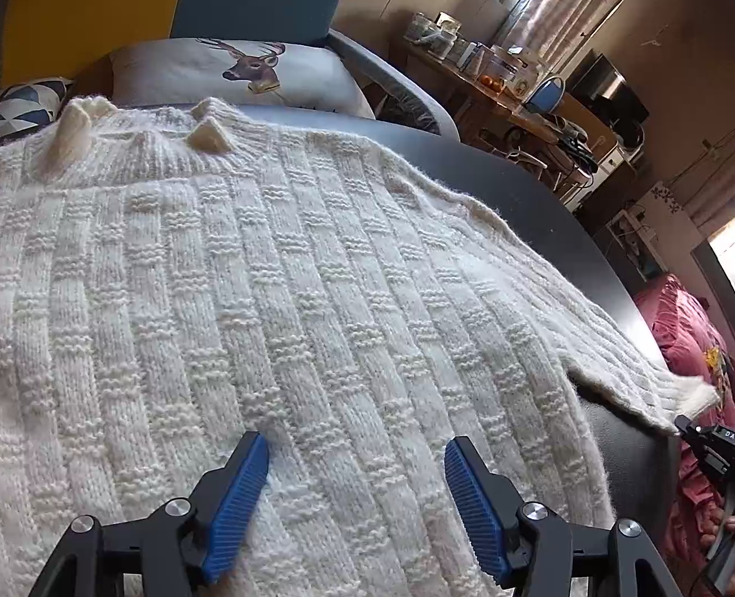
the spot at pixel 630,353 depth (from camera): 32 centimeters
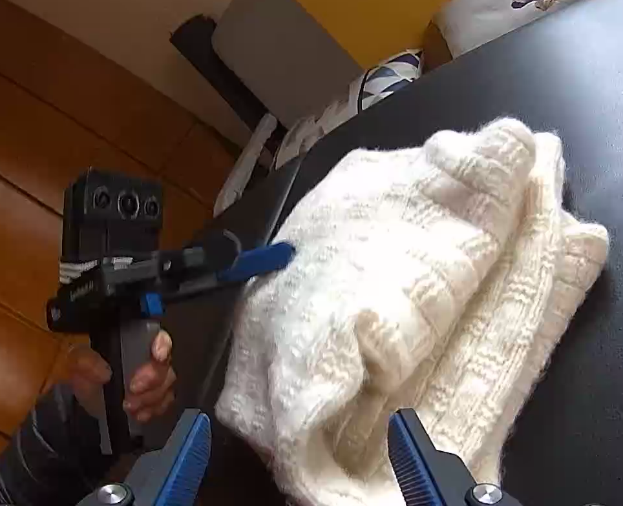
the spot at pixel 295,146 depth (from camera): 102 centimeters
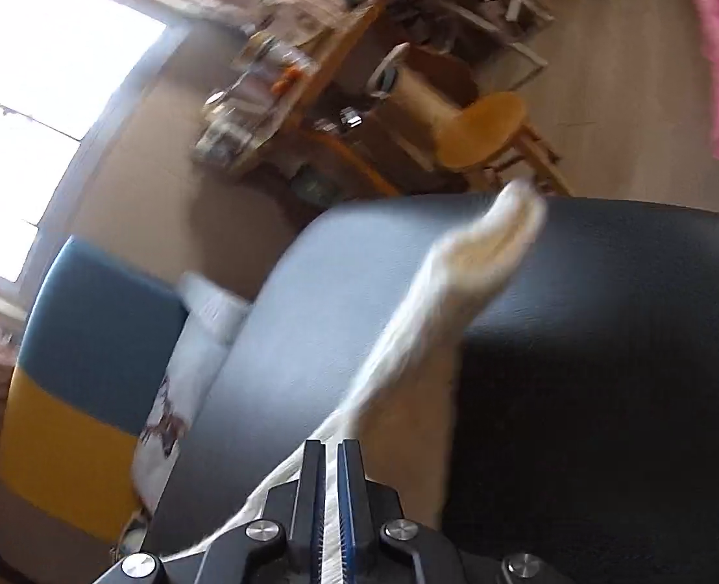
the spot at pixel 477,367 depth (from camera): 17 centimeters
